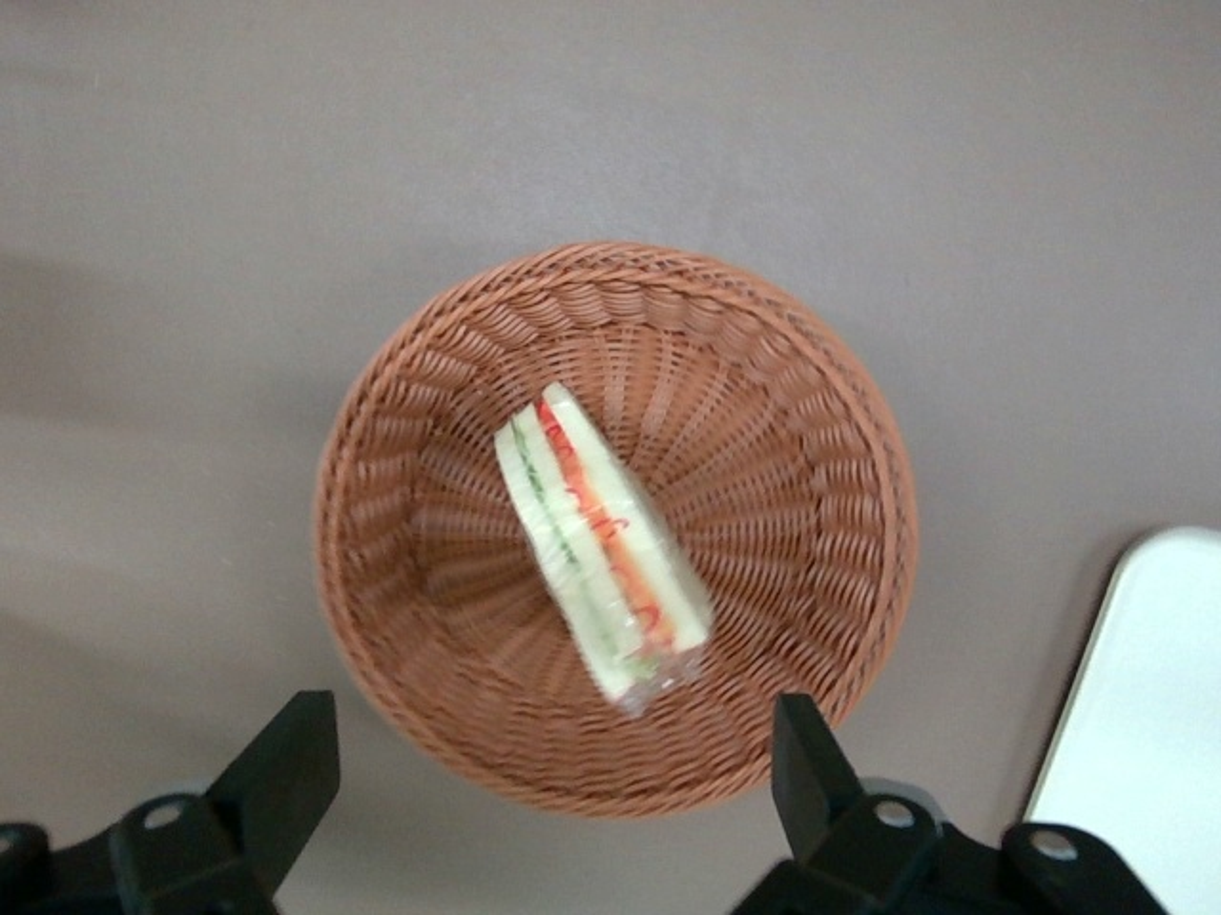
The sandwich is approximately fifty-seven millimetres in width.
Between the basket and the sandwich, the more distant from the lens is the basket.
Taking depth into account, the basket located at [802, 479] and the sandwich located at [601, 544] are one hundred thirty-four millimetres apart.
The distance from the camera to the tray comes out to four hundred thirty-six millimetres.
